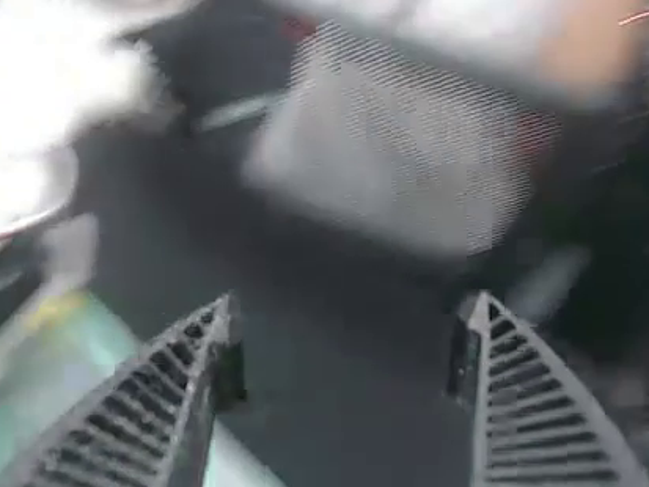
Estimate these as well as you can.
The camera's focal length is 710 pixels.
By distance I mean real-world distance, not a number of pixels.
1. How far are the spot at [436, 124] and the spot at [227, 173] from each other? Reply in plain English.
Looks like 18.3 cm.
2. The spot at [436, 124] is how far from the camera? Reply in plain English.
Maybe 59.6 cm.
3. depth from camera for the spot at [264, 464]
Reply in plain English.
Maybe 39.5 cm.
